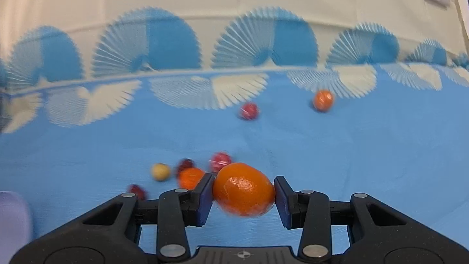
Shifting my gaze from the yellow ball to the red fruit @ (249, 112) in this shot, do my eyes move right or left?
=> Right.
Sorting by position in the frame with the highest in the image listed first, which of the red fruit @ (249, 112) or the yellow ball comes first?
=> The red fruit.
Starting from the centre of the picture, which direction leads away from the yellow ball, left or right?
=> Right.
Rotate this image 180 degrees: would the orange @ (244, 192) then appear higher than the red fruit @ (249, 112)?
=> Yes.
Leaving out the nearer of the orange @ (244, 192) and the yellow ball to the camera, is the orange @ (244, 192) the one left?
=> No.
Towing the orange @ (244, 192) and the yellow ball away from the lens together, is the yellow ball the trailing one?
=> No.
